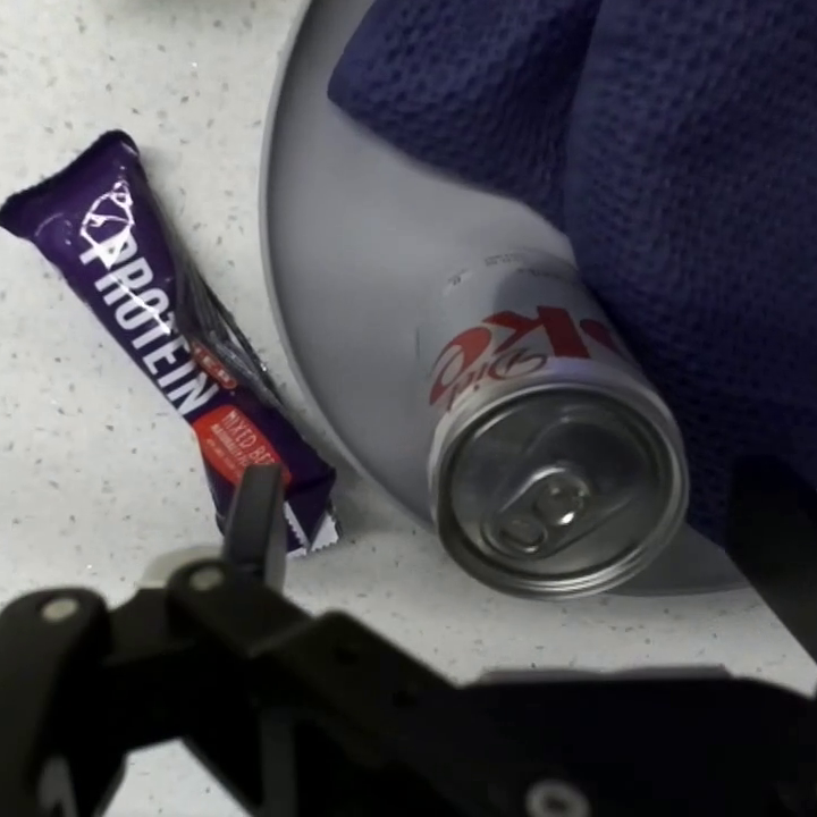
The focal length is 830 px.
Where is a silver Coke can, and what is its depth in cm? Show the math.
Pixel: (557, 457)
Edge pixels: (434, 434), (670, 413)
Span in pixels = sqrt((670 - 434)^2 + (434 - 413)^2) = 237 px
Real span ≈ 4.9 cm
Depth = focal length * real span / span in pixels = 830 * 4.9 / 237 = 17.2 cm
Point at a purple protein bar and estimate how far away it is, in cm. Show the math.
Pixel: (89, 217)
Edge pixels: (58, 174), (311, 548)
Span in pixels = sqrt((311 - 58)^2 + (548 - 174)^2) = 452 px
Real span ≈ 14.2 cm
Depth = focal length * real span / span in pixels = 830 * 14.2 / 452 = 26.1 cm
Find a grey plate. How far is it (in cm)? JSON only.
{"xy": [376, 222], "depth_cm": 25.5}
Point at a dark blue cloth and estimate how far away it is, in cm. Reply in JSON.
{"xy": [790, 157], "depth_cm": 21.3}
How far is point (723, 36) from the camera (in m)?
0.19
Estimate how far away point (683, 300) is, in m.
0.22
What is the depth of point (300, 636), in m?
0.10
